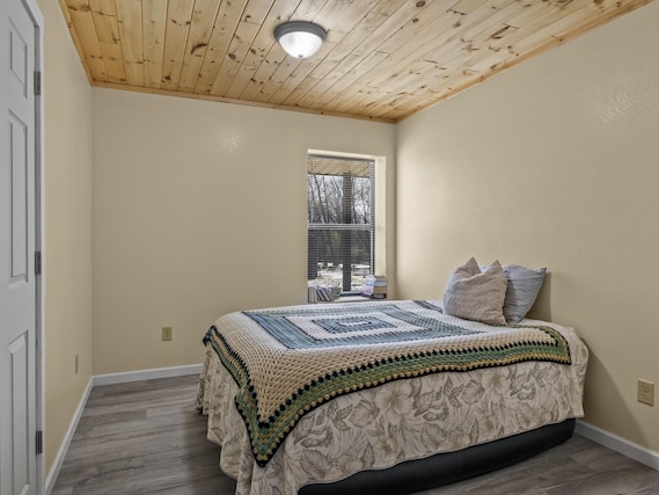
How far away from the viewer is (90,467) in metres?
2.26

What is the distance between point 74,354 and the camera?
274cm

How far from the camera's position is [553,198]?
2861 mm

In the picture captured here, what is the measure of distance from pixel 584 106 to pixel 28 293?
3069 millimetres

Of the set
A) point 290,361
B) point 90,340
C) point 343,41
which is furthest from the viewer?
point 90,340

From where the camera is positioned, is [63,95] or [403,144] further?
[403,144]

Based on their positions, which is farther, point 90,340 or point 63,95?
point 90,340

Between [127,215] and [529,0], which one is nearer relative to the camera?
[529,0]

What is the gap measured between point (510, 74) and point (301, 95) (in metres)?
1.70

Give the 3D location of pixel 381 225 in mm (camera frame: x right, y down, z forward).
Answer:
(554, -234, 4659)

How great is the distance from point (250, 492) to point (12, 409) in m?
0.90

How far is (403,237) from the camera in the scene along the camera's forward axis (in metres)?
4.48

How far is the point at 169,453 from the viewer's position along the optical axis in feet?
7.89

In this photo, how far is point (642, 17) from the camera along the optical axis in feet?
7.69

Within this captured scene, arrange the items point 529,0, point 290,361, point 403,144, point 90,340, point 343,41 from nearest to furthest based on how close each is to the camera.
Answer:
1. point 290,361
2. point 529,0
3. point 343,41
4. point 90,340
5. point 403,144

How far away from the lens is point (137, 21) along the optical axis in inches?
101

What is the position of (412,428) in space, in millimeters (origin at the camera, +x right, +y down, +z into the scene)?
(374, 811, 1966)

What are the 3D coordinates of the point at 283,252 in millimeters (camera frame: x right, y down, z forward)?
(-438, 44, 4141)

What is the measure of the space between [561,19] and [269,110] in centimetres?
245

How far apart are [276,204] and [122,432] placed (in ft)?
7.35

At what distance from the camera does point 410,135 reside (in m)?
4.36

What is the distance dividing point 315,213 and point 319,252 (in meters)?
0.40

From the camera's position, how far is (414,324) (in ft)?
8.81
